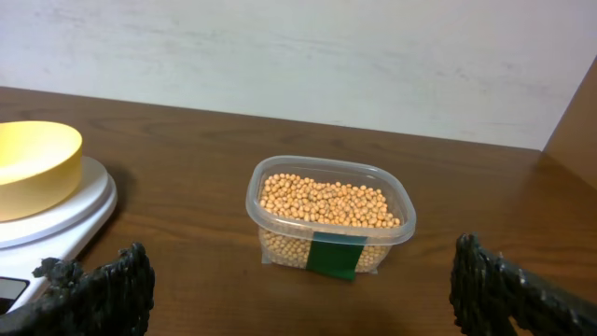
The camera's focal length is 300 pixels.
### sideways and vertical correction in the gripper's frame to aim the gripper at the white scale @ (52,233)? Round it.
The gripper should go 22 cm to the left and 9 cm down.

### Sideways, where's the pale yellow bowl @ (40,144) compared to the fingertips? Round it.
Roughly 27 cm to the left.

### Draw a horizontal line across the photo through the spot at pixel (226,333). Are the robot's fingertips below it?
No.

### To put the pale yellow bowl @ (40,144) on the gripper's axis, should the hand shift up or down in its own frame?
You'd move down.

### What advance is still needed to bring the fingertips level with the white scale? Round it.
14 cm in the pointing direction.

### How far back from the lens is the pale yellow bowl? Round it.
Approximately 32 cm.

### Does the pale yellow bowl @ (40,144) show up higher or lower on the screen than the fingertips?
The pale yellow bowl @ (40,144) is higher in the image.

